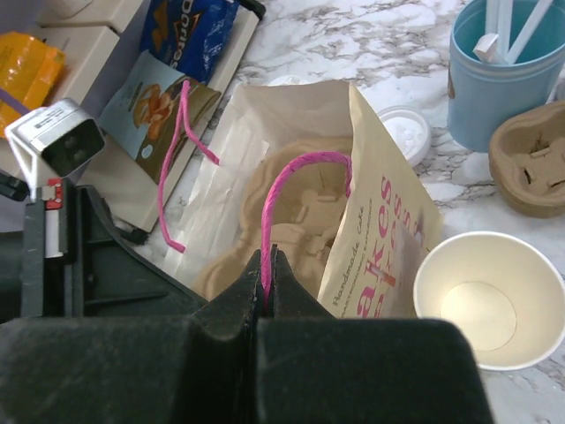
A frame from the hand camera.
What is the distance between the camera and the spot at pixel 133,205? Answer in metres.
It's about 0.621 metres away.
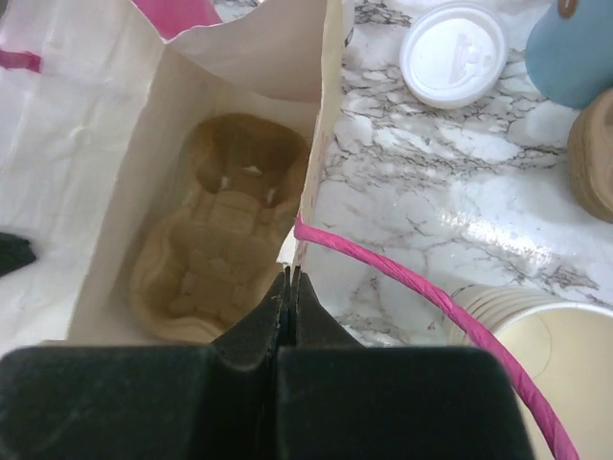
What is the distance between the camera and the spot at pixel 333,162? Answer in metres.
It's about 0.391 metres away.
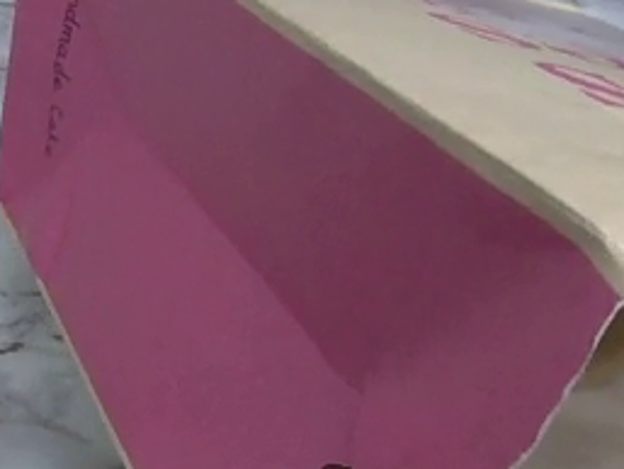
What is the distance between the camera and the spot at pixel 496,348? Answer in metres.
It's about 0.096 metres away.
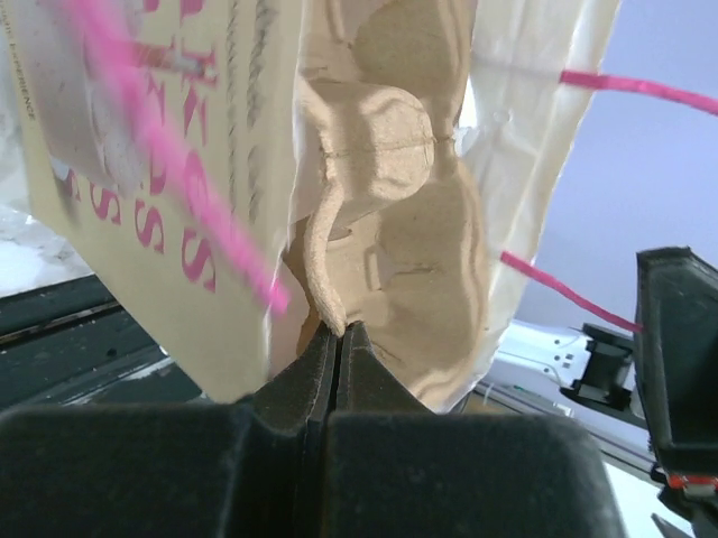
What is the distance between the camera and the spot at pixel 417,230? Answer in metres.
It's about 0.189 metres away.
